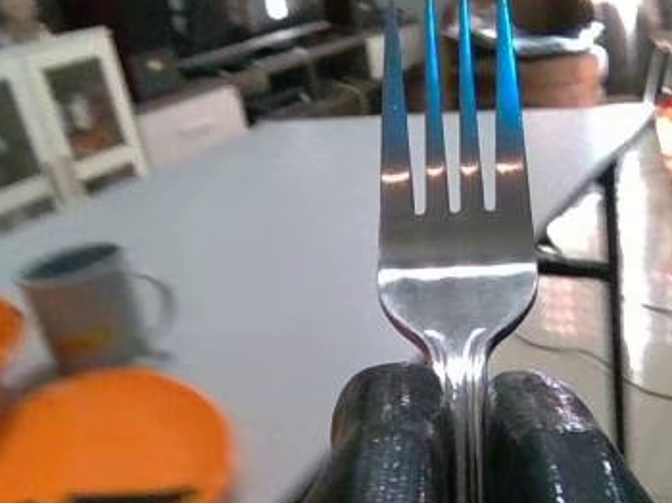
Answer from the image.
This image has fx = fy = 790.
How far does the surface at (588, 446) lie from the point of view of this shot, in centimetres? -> Close to 7.1 cm.
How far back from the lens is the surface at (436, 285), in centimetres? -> That's 12.1 cm.
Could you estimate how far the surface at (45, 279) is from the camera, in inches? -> Maybe 22.8 in.
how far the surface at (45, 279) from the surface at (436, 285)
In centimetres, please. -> I get 50.8 cm.
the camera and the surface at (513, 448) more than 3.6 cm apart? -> Yes
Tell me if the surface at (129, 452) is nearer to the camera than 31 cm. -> No
